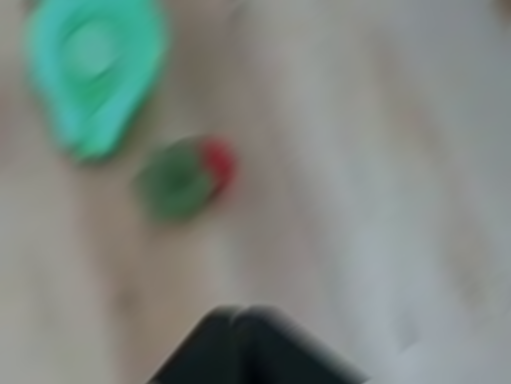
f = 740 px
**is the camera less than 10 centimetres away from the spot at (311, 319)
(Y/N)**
N

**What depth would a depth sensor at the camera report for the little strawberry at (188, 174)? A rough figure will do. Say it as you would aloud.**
twenty-five centimetres

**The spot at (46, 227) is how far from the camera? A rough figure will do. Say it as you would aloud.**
twenty-five centimetres

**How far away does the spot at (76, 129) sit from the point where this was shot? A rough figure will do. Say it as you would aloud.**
twenty-six centimetres

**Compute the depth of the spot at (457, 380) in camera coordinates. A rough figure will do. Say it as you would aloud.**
twenty-five centimetres

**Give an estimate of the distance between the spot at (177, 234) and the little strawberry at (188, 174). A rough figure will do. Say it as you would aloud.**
two centimetres

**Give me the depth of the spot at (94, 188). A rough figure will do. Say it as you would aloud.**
twenty-six centimetres

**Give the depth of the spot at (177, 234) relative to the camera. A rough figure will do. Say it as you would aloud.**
twenty-six centimetres

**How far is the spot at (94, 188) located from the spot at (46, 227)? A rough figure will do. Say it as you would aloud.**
two centimetres

